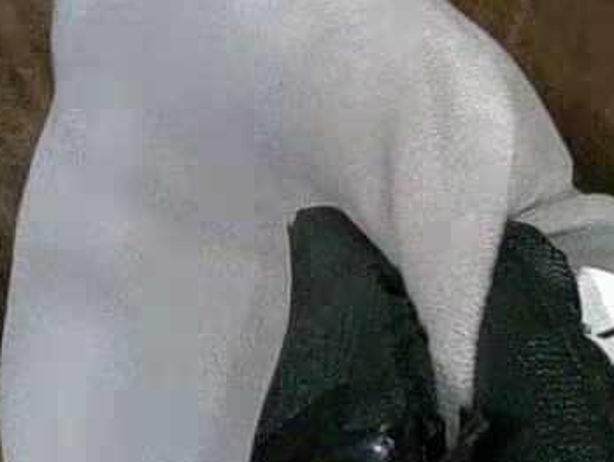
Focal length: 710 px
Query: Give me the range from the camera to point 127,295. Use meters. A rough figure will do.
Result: 0.14 m
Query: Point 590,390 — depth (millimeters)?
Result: 59 mm
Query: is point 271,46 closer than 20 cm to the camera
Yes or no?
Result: yes
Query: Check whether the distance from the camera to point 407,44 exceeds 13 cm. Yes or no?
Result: no
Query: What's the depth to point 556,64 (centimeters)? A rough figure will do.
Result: 32 cm
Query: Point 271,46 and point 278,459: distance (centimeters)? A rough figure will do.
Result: 6 cm
